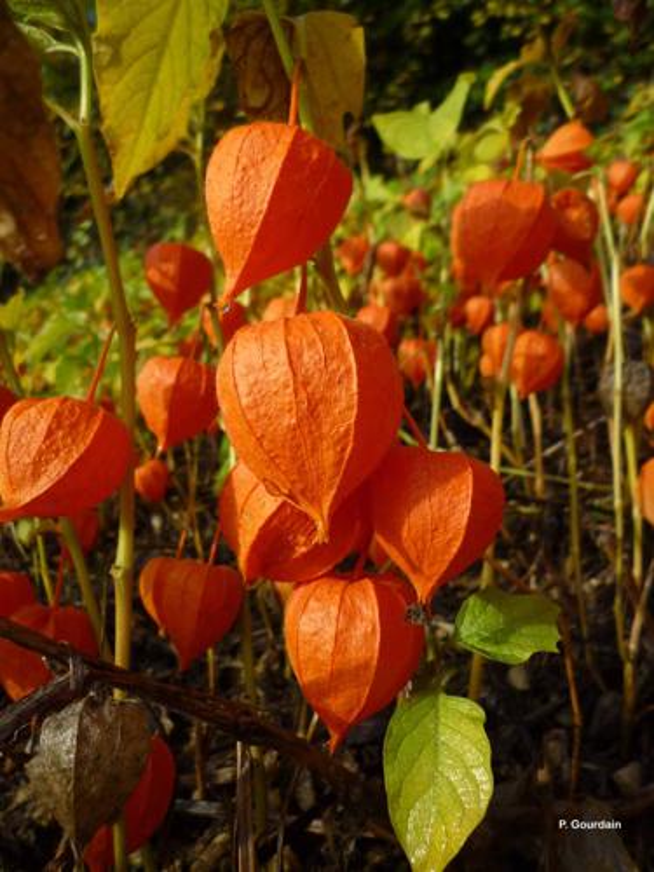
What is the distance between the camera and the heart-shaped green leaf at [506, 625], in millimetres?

320 mm

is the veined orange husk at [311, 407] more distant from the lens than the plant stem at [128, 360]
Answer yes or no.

no

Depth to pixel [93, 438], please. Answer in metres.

0.321 m

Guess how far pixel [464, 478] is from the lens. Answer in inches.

11.8 in

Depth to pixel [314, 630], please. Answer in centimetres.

29.9 cm

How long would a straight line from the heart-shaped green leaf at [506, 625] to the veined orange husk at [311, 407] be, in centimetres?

8.7 cm

